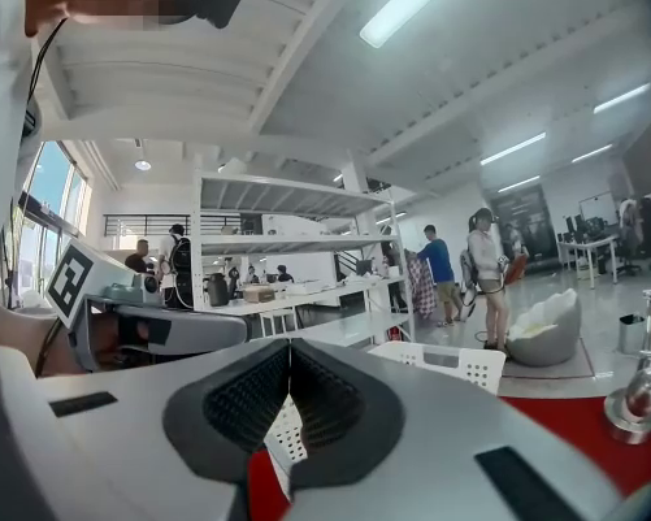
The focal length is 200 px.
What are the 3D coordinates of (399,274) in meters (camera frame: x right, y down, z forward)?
(0.835, 0.166, 2.195)

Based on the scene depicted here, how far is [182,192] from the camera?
5925mm

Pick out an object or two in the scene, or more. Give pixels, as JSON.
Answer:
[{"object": "basket", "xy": [450, 364]}]

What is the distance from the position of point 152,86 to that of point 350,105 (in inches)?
84.84

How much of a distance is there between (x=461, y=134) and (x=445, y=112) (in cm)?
97.7

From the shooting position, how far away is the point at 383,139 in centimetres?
271.2

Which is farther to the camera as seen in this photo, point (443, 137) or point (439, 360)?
point (443, 137)

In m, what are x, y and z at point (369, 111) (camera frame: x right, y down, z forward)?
(0.619, -1.840, 2.063)

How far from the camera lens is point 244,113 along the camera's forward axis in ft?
5.665

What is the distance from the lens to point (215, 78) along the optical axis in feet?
3.855

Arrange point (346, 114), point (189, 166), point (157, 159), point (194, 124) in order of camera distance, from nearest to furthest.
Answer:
point (194, 124), point (346, 114), point (157, 159), point (189, 166)

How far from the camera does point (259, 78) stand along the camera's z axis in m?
1.329

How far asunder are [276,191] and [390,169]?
2878 millimetres

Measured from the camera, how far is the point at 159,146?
3813 millimetres

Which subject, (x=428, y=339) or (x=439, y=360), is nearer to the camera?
(x=439, y=360)

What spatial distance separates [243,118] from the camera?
1.772 m

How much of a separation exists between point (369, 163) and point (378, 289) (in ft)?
6.818

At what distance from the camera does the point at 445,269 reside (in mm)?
3232
